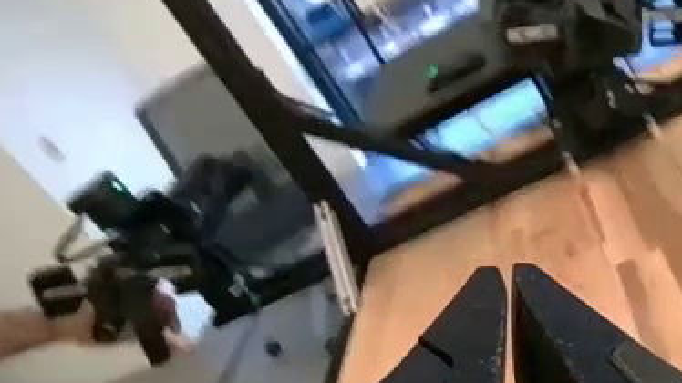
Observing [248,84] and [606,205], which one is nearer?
[606,205]

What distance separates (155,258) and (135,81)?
2551mm

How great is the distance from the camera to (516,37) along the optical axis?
51.5 centimetres

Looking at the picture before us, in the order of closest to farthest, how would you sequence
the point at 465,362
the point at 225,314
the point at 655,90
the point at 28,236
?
the point at 465,362
the point at 655,90
the point at 225,314
the point at 28,236

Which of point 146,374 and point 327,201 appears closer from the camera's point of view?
point 327,201

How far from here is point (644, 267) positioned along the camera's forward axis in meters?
0.497

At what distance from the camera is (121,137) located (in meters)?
3.145

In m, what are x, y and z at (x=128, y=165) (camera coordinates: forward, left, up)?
(3.158, 1.023, 0.132)

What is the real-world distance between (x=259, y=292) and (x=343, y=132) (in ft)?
1.058

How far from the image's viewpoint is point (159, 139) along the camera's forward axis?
2578mm

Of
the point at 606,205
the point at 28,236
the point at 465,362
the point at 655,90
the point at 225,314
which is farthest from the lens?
the point at 28,236

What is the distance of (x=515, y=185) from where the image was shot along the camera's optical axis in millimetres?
759

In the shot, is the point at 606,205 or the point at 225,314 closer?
the point at 606,205

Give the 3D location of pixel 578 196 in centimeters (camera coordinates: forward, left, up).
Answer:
(65.5, -27.7, -0.5)

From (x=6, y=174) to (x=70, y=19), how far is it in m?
0.762

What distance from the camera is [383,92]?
51.85 inches

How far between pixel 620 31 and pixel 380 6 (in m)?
3.089

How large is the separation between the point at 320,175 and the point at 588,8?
42.6 centimetres

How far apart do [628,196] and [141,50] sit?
2918mm

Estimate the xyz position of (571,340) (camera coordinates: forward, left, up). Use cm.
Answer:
(7.1, -2.9, -1.9)

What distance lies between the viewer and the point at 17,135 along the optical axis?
2.946 metres

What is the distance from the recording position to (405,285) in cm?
73.1

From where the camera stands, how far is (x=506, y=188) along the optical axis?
30.05 inches
